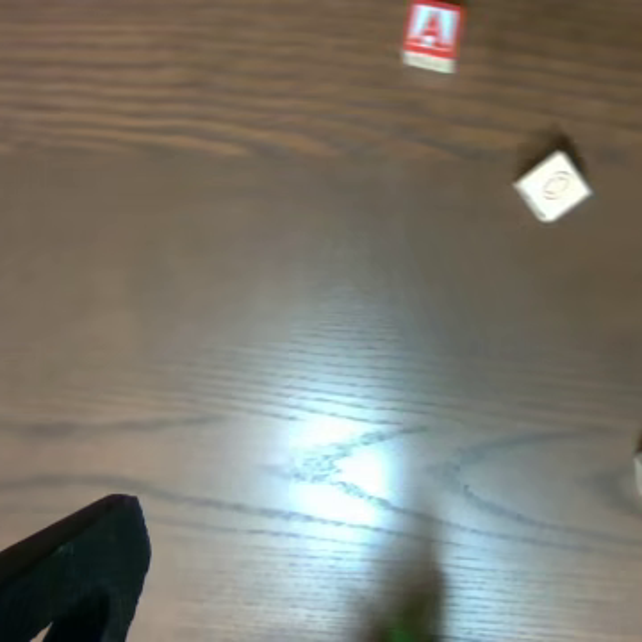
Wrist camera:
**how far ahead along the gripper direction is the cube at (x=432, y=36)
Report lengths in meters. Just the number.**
0.301

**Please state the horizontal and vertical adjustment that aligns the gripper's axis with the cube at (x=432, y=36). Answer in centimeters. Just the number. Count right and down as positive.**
+1.5, -7.4

